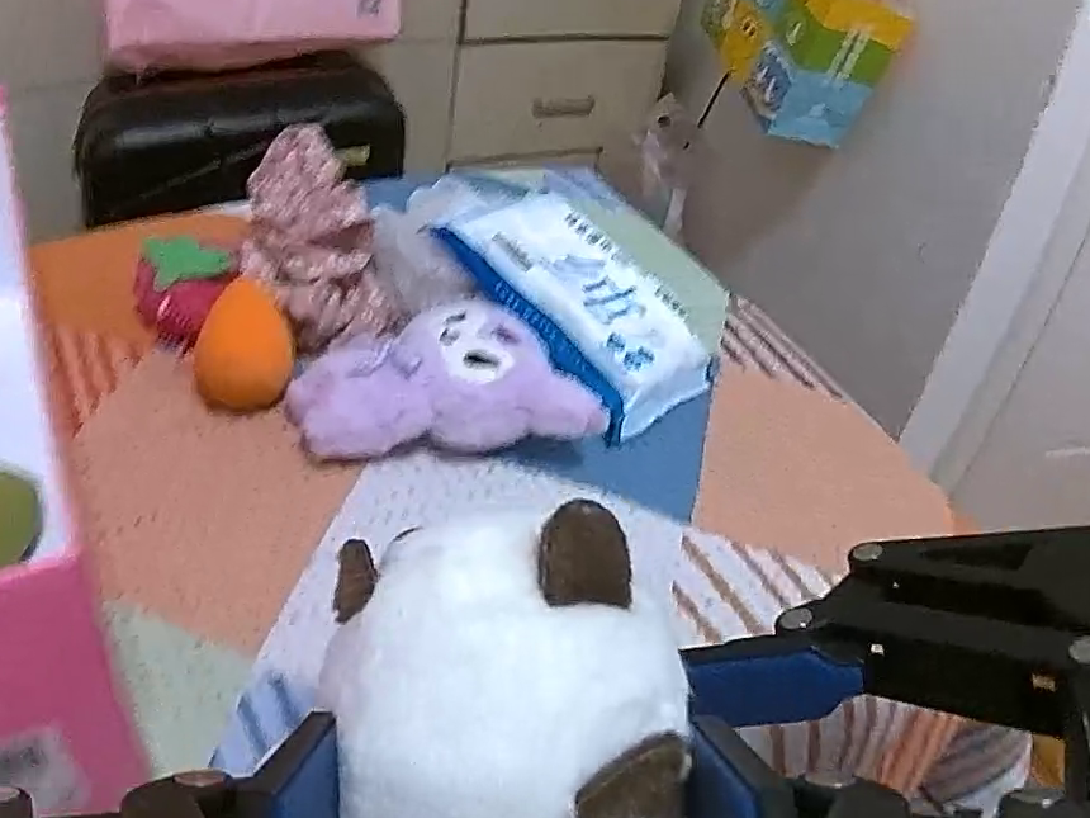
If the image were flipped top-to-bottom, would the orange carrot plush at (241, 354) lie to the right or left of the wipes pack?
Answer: left
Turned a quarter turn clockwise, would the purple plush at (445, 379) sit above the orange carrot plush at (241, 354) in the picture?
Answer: no
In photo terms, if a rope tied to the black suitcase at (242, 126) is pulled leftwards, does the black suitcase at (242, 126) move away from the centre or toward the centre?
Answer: away from the centre
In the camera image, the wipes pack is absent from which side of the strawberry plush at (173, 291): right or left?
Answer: left
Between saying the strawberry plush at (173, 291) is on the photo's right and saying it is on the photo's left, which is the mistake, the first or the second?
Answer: the first
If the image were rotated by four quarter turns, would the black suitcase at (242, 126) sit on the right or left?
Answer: left
